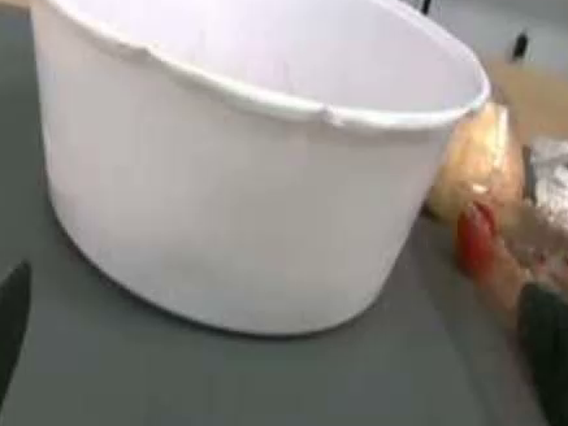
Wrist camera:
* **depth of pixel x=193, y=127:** 229 millimeters
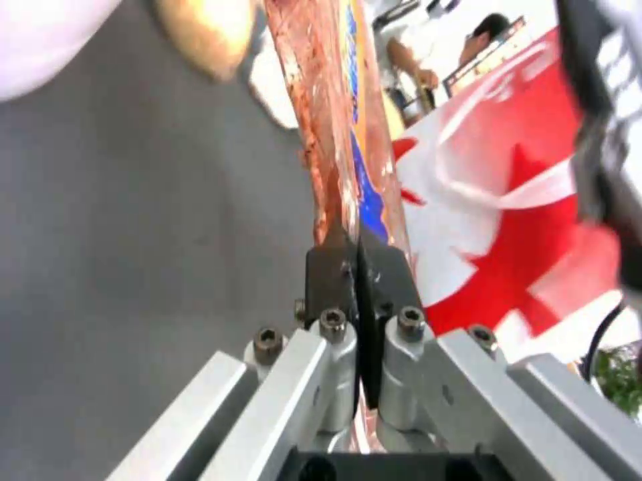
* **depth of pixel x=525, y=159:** 314 millimeters
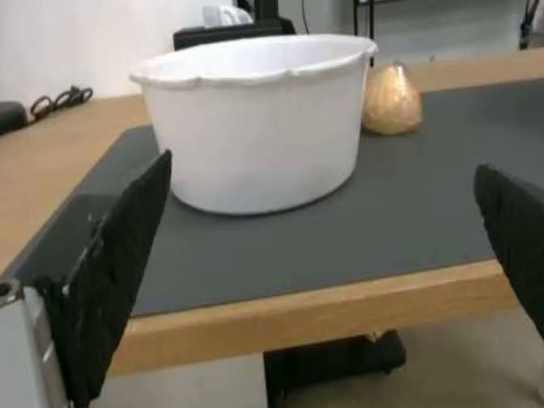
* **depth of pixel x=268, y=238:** 300 millimeters
